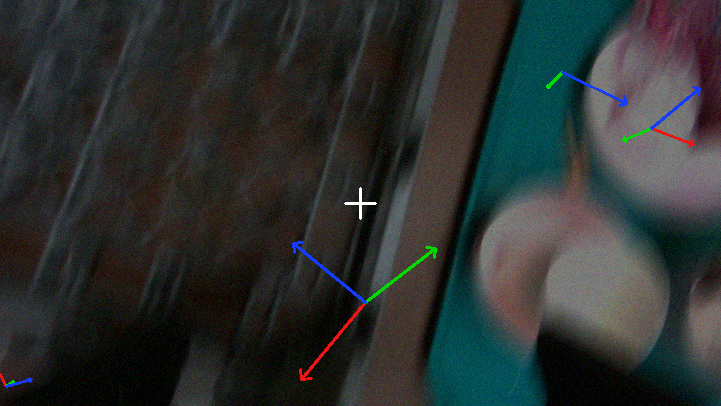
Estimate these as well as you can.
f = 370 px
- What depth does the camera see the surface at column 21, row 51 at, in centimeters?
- It's 24.6 cm away.
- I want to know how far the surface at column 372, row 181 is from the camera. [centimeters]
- Maybe 27.5 cm.
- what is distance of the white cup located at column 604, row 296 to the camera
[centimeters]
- Roughly 21.5 cm.
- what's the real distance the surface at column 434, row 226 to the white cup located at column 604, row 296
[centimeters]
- Just about 12.4 cm.
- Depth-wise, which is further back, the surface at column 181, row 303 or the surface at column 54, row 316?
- The surface at column 181, row 303 is the more distant one.
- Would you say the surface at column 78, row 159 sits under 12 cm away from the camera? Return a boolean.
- false
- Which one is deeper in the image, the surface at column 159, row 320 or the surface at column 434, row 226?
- The more distant is the surface at column 434, row 226.
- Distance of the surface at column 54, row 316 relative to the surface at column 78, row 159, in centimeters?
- It's about 11.5 cm.
